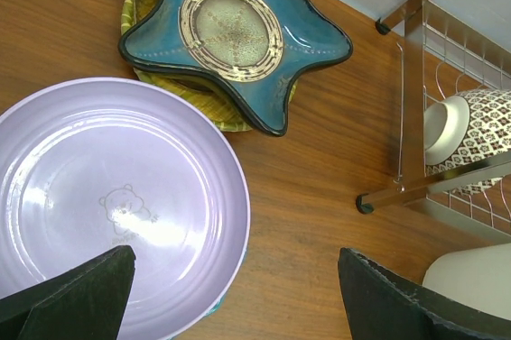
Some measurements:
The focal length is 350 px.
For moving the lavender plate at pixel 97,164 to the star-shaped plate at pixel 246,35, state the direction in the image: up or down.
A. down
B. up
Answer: B
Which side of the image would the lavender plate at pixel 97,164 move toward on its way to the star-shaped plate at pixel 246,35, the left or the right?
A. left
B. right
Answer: B
